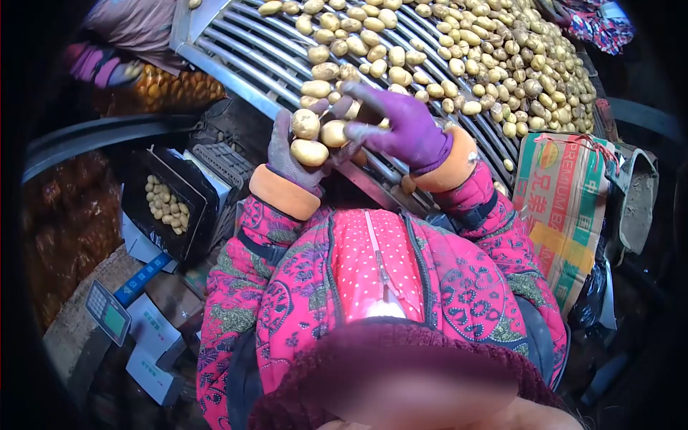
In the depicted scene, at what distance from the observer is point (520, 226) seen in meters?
0.27

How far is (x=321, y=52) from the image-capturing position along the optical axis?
1.038ft

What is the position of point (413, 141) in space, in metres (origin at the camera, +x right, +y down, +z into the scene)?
(0.065, -0.085, 0.231)

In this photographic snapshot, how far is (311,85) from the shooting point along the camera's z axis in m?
0.35

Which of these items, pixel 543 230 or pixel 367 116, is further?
pixel 543 230

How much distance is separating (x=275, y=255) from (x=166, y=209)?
734mm

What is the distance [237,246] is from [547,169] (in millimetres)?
599

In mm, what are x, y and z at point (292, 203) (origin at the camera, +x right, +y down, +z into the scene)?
(-90, -21, 306)

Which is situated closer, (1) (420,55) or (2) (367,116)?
(2) (367,116)

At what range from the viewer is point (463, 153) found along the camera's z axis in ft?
0.73

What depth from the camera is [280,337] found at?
15.2 cm

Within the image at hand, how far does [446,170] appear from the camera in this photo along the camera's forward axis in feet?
0.76

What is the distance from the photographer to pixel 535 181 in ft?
1.17

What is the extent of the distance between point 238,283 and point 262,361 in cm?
16.4

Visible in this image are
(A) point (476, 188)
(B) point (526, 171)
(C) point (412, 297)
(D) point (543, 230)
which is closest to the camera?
(C) point (412, 297)

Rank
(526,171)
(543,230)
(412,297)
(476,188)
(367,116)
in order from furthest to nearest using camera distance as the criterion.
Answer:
(526,171), (543,230), (367,116), (476,188), (412,297)

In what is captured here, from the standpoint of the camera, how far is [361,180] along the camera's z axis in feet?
1.30

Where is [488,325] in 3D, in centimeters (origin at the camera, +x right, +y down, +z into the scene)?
(10.4, 8.4, 13.3)

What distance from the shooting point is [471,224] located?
287 millimetres

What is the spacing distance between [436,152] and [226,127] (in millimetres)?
1243

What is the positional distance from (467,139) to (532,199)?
29.1 cm

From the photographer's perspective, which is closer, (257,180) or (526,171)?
(257,180)

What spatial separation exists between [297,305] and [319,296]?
0.076 ft
